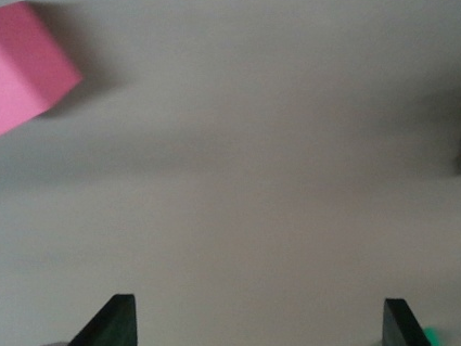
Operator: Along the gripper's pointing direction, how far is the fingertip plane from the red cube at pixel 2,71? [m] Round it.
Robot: About 0.07 metres
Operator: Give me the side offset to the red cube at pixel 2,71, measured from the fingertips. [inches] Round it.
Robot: 6 inches left
